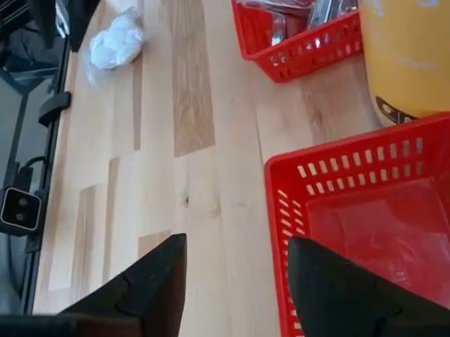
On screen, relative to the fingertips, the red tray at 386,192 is higher.
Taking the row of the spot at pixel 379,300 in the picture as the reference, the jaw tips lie above it.
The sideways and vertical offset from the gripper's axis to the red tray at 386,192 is 4.6 in right and 1.2 in down.
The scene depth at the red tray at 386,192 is 9.3 in.
